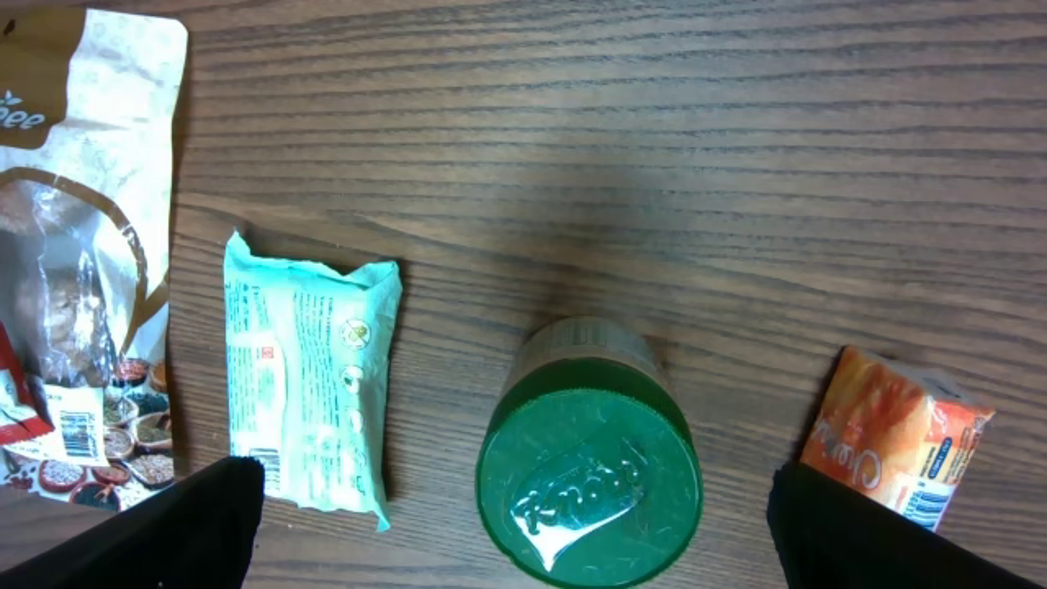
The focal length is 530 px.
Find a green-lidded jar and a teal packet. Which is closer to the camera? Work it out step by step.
Green-lidded jar: pixel (591, 475), depth ~ 14.9 cm
Teal packet: pixel (311, 385), depth ~ 22.6 cm
Comparison: 14.9 < 22.6
Closer: green-lidded jar
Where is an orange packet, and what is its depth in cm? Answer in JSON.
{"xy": [894, 442], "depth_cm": 17.1}
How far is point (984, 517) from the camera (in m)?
0.220
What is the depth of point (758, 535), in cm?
23.5
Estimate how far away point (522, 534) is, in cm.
15.5
